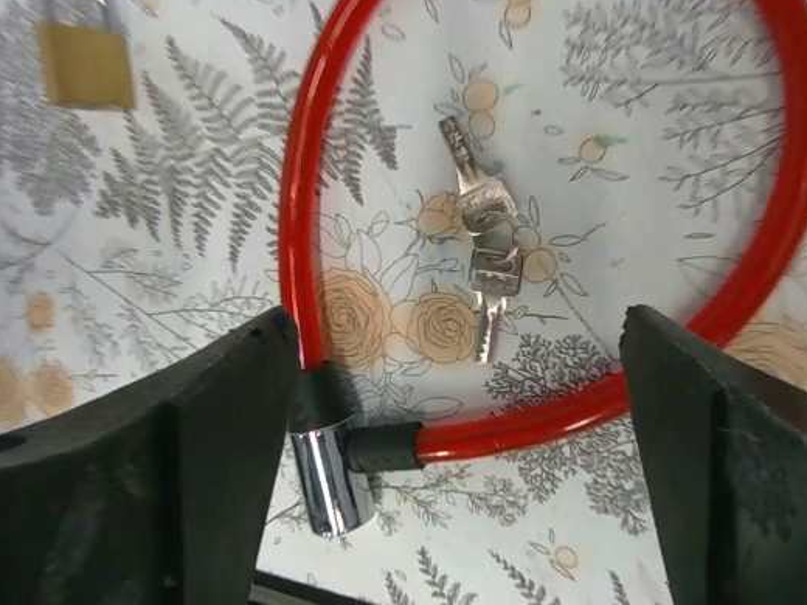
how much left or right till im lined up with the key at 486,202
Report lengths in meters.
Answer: right by 0.009
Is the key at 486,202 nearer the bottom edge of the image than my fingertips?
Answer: no
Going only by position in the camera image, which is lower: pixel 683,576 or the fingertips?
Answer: pixel 683,576
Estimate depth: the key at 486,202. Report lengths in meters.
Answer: 0.231
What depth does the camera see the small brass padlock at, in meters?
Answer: 0.270
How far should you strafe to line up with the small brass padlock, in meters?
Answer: left by 0.152
